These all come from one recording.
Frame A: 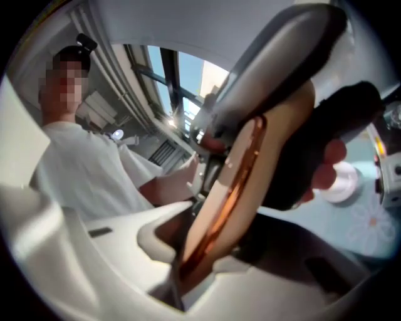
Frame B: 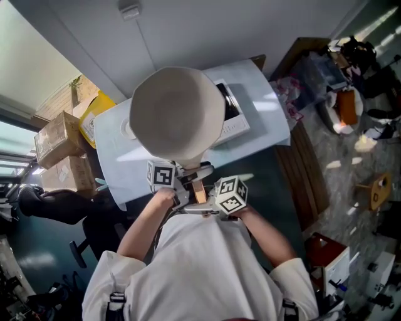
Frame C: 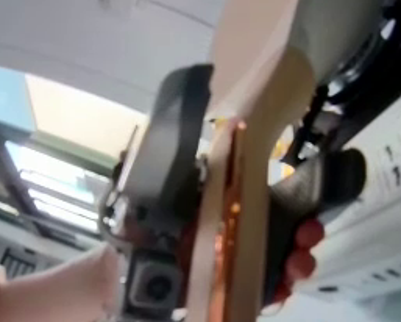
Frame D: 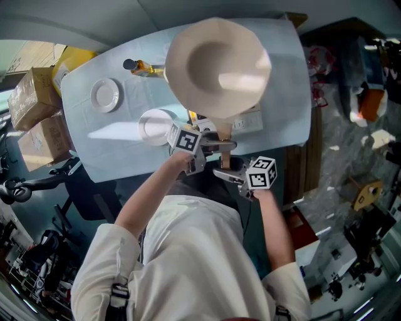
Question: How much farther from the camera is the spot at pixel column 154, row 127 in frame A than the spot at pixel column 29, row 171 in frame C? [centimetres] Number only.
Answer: 296

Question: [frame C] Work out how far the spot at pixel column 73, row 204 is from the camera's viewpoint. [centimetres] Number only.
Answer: 228

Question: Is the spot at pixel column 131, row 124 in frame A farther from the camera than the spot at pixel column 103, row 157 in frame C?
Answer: Yep.

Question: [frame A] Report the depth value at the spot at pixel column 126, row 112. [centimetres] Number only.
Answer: 350

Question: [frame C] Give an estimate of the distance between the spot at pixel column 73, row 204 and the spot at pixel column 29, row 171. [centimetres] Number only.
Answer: 56

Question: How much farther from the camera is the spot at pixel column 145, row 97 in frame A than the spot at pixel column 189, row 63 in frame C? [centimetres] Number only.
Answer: 230

